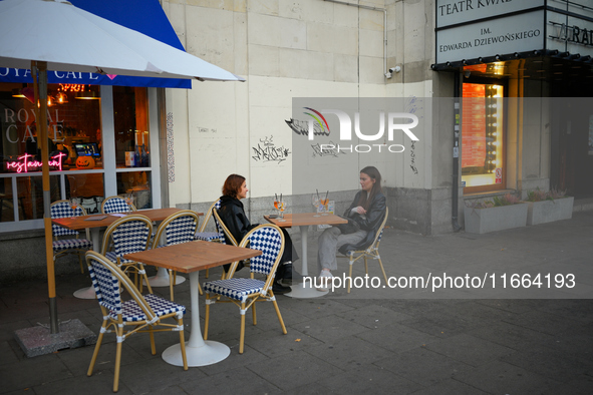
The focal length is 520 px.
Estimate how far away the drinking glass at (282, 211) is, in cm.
632.0
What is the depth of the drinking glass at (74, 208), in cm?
687.1
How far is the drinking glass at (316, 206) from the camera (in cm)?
643.4
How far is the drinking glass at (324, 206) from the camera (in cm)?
643.0
